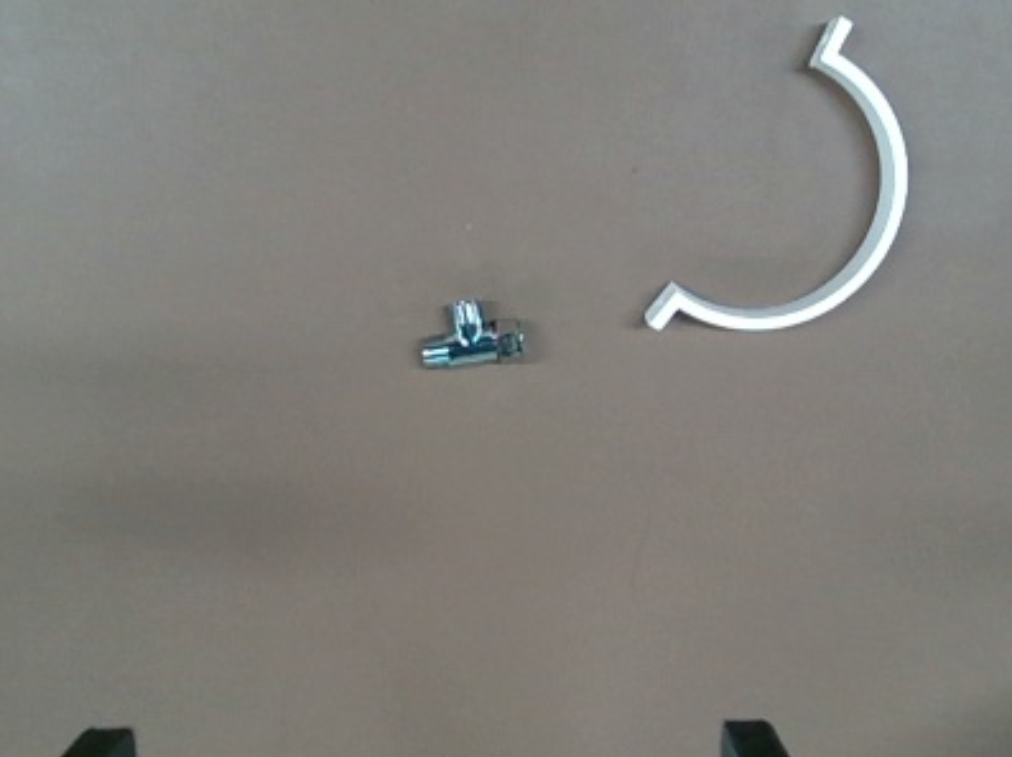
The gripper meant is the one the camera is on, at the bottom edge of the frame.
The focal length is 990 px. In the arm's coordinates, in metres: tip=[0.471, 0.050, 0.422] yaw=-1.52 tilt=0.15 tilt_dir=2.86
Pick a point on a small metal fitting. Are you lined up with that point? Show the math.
Small metal fitting: at (470, 345)
Spot straight below the gripper: (515, 313)
Gap right in the image: about -0.025 m
Gap up in the image: about -0.015 m
Image right, in the arm's axes = (cos(yaw), sin(yaw)) = (cos(-1.52), sin(-1.52)) = (0.051, -0.999)
Image up, in the arm's axes = (-sin(yaw), cos(yaw)) = (0.999, 0.051)
Move = gap right * image right + gap up * image up = -0.025 * (0.051, -0.999) + (-0.015) * (0.999, 0.051) = (-0.016, 0.024) m
Goal = tip + move = (0.471, 0.050) + (-0.016, 0.024) = (0.455, 0.074) m
Distance to move = sqrt((-0.016)^2 + 0.024^2) = 0.029 m
Lined up (within 0.02 m)? 0.029 >= 0.02, so no
